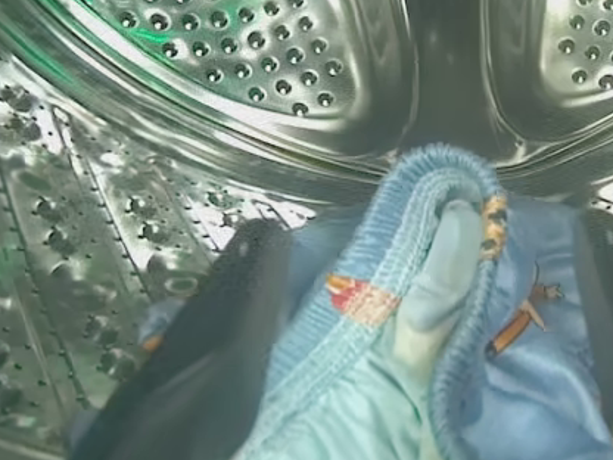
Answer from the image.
What depth would a depth sensor at the camera report for point x=391, y=83?
Roughly 15.4 in
Would you say point x=332, y=14 sits under 20 in away from the camera?
Yes
distance from camera to point x=526, y=171?
Roughly 15.4 in
